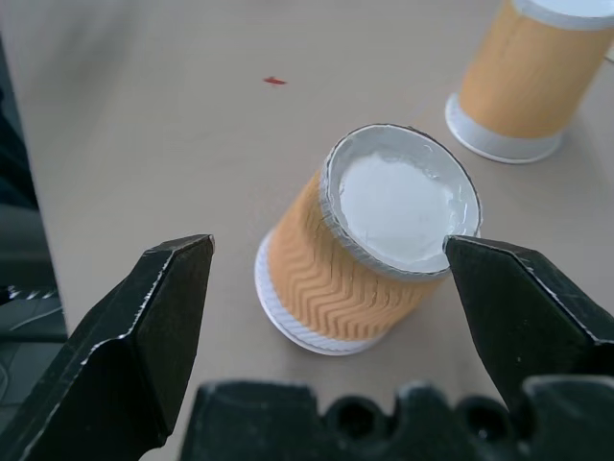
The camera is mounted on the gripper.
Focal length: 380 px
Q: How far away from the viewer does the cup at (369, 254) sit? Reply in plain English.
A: The cup at (369, 254) appears at a camera distance of 0.124 meters.
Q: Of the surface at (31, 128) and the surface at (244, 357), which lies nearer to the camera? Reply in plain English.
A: Between the surface at (31, 128) and the surface at (244, 357), the one more in the foreground is the surface at (244, 357).
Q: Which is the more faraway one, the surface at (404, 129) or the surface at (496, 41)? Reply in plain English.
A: Between the surface at (496, 41) and the surface at (404, 129), the one that lies farther from the camera is the surface at (496, 41).
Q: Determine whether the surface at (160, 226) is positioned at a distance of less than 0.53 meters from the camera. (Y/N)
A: Y
